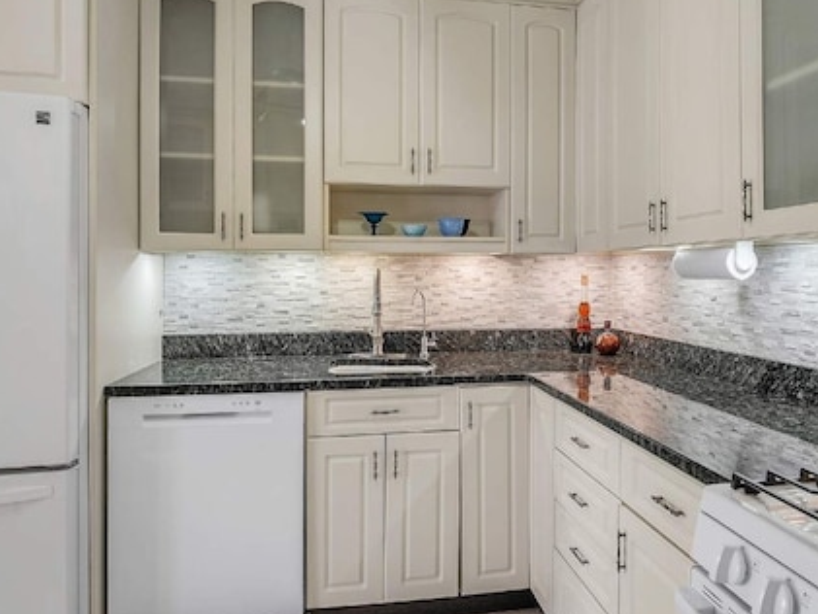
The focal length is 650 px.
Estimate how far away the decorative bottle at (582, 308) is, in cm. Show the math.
Edges: (581, 274), (581, 353)
True size ≈ 36.7 cm
Apparent size = 353 - 274 = 79 px
Depth = focal length × true size / apparent size = 650 × 36.7 / 79 = 302.0 cm
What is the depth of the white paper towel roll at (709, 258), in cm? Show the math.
Edges: (671, 260), (758, 260)
True size ≈ 25.6 cm
Apparent size = 758 - 671 = 87 px
Depth = focal length × true size / apparent size = 650 × 25.6 / 87 = 191.3 cm
